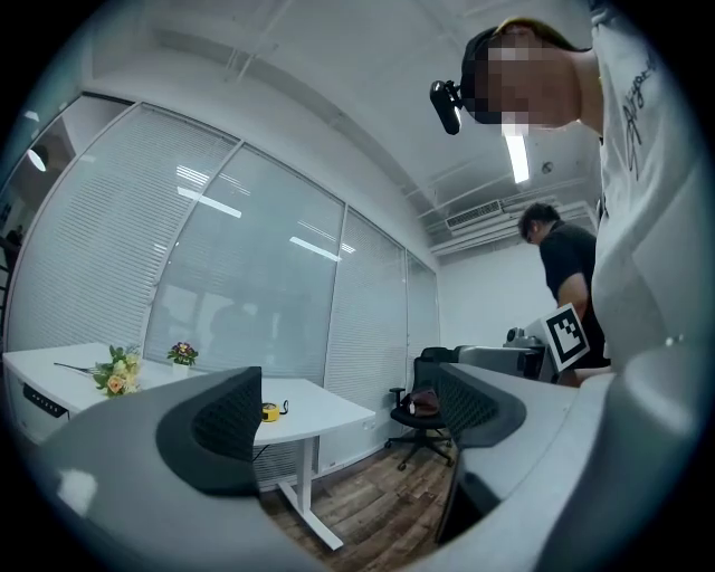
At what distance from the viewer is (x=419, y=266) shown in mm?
2464

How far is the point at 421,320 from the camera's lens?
7.180ft

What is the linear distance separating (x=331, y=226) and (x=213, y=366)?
4.256 ft

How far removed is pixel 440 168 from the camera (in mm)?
2004

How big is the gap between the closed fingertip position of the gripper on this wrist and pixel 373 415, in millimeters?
611

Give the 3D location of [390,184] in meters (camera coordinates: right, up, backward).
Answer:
(0.502, 1.533, -2.372)

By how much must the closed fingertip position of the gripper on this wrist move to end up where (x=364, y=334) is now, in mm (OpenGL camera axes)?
(50, -385, -1302)

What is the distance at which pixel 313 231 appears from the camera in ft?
4.17

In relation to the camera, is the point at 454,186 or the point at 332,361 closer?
the point at 332,361

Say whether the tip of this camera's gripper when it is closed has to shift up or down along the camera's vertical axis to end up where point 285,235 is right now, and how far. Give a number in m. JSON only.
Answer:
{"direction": "up", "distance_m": 0.393}

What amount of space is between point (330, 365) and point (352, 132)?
267.9cm

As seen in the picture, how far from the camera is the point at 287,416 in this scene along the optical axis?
17.20 inches

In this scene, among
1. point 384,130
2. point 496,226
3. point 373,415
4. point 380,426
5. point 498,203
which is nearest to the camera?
point 373,415

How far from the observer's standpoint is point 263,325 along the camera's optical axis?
89.2cm

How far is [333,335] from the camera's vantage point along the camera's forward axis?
3.914 feet

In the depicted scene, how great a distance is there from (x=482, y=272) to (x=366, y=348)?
2463 millimetres

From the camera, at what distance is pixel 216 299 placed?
739 mm

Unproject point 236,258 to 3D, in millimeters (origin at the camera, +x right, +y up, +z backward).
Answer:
(-704, 145, -850)

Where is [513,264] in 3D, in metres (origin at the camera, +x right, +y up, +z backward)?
(2.547, 0.320, -2.185)

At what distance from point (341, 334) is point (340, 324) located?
0.08m

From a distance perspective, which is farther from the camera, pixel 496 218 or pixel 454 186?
pixel 454 186

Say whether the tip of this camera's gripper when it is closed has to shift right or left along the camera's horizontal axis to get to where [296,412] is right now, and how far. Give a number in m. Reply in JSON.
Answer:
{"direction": "left", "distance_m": 0.218}

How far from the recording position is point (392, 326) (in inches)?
67.09

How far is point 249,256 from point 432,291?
8.509ft

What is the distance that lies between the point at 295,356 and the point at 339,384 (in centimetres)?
40.9

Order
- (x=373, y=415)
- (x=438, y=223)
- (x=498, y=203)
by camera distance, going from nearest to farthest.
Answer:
1. (x=373, y=415)
2. (x=498, y=203)
3. (x=438, y=223)

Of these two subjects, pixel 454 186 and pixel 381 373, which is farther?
pixel 454 186
